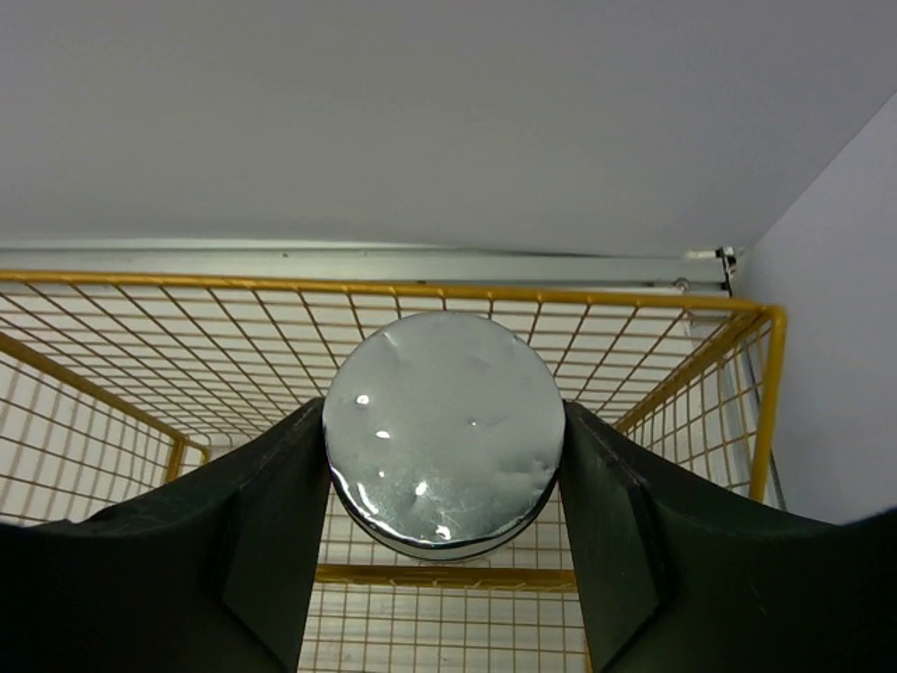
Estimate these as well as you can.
(1) Determine whether the grey-lidded jar at [443, 446] is narrower than 10 cm.
A: Yes
B: No
Solution: A
(2) the depth at the grey-lidded jar at [443, 446]?
A: 21.7 cm
B: 12.4 cm
Solution: B
